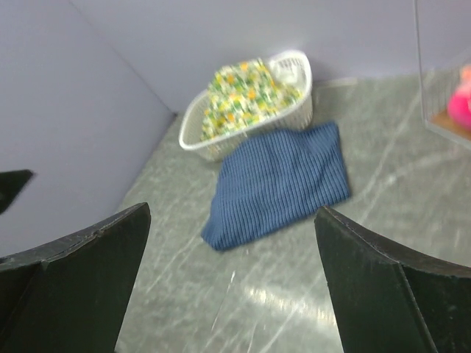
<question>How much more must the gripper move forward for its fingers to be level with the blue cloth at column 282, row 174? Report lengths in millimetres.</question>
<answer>Estimated 280 millimetres.</answer>
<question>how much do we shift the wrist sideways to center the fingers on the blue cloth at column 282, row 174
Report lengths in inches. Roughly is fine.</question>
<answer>It comes to 3 inches to the right.</answer>
